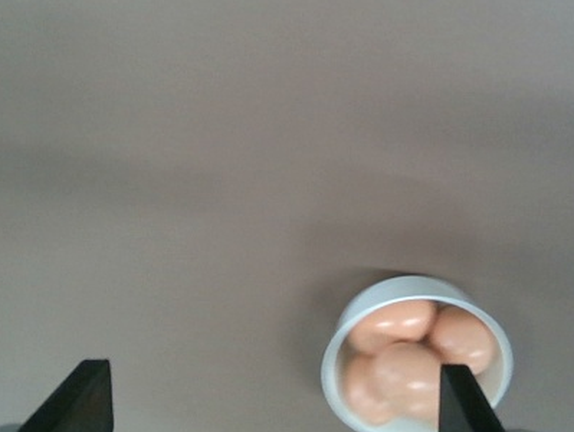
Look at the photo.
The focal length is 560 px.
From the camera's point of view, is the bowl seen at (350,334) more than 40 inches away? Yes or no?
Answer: no
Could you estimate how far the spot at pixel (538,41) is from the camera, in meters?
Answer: Roughly 0.312 meters.
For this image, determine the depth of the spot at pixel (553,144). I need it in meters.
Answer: 0.338 meters from the camera.
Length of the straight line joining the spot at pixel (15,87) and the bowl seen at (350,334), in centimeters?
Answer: Best guess: 26.4 centimeters.
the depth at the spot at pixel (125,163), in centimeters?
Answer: The camera is 36.2 centimeters from the spot at pixel (125,163).
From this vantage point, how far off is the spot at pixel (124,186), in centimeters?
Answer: Roughly 36.9 centimeters.
